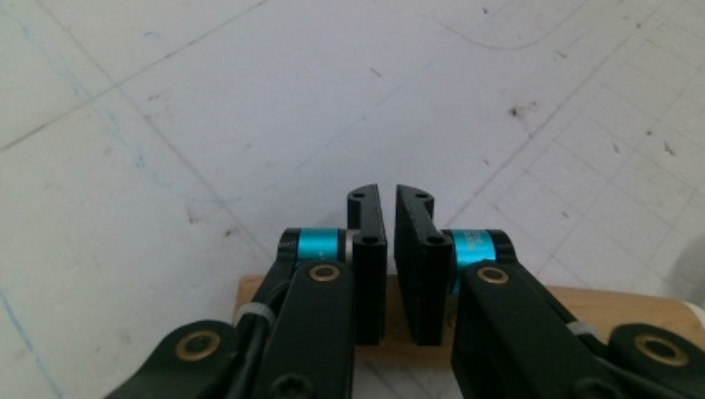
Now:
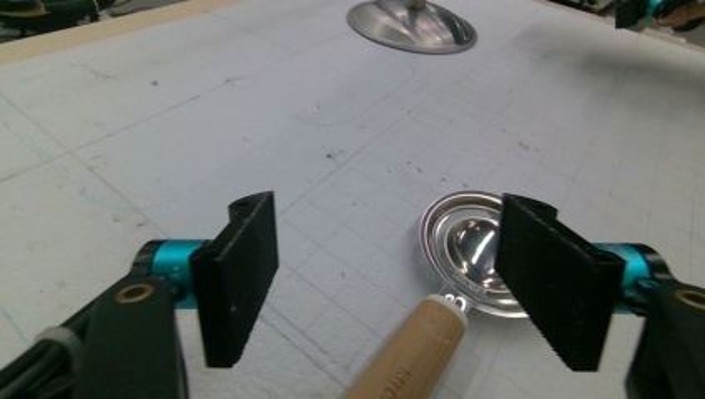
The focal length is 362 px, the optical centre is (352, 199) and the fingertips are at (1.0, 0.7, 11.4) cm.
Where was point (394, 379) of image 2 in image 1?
out of view
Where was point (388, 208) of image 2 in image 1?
[624, 227]
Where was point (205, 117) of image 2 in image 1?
[308, 26]
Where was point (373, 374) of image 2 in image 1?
out of view
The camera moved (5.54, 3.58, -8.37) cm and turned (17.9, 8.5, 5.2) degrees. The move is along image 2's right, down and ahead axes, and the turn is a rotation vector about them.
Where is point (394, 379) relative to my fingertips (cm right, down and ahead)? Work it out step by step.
Match in image 1: out of view, so can't triangulate
Depth by eye ≈ 12.7 cm
Right of the camera = (x - centre x) · depth / focal length = (394 - 352) · 12.7 / 362 = 1.5 cm
Down from the camera = (y - centre y) · depth / focal length = (379 - 199) · 12.7 / 362 = 6.3 cm
Offset = (right, down, depth) - fingertips = (1.5, 6.3, 12.7) - (1.0, 0.7, 11.4) = (0.5, 5.6, 1.3) cm
Between the fingers? no
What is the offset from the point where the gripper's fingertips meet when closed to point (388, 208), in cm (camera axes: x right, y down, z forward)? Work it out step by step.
Match in image 1: (624, 227)
Lens distortion: small
Without the rotation = (624, 227) rotated by (-17.9, -8.5, -5.2) degrees = (568, 316)
Parallax in x = 568 - 388 = 180 px
Pixels from centre = 568 - 352 = 216 px
Depth = (focal length · move right - pixels from centre · move ahead) / parallax = (362 · 5.54 - 216 · (-8.37)) / 180 = (2005.48 - (-1807.92)) / 180 = 3813.4 / 180 = 21.2 cm
Right of the camera = (x - centre x) · depth / focal length = (388 - 352) · 21.2 / 362 = 2.1 cm
Down from the camera = (y - centre y) · depth / focal length = (208 - 199) · 21.2 / 362 = 0.5 cm
Offset = (right, down, depth) - fingertips = (2.1, 0.5, 21.2) - (1.0, 0.7, 11.4) = (1.1, -0.2, 9.8) cm
Between the fingers? no
